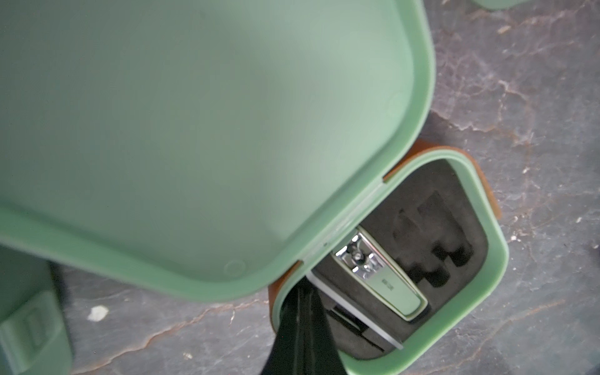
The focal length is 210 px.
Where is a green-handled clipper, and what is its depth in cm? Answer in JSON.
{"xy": [365, 261], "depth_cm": 10.1}
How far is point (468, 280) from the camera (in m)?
0.125
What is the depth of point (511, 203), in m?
0.128
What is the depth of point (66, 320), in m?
0.086
